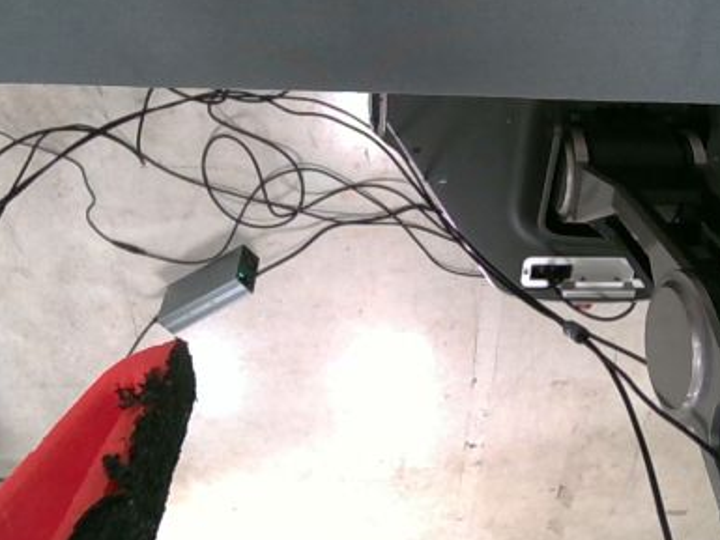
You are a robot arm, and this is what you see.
<question>i need the depth for the spot at (126,503)</question>
<answer>7.8 cm</answer>
<question>i need the depth for the spot at (172,445)</question>
<answer>9.1 cm</answer>
<question>i need the depth for the spot at (707,329)</question>
<answer>51.5 cm</answer>
<question>i need the depth for the spot at (298,198)</question>
<answer>138.0 cm</answer>
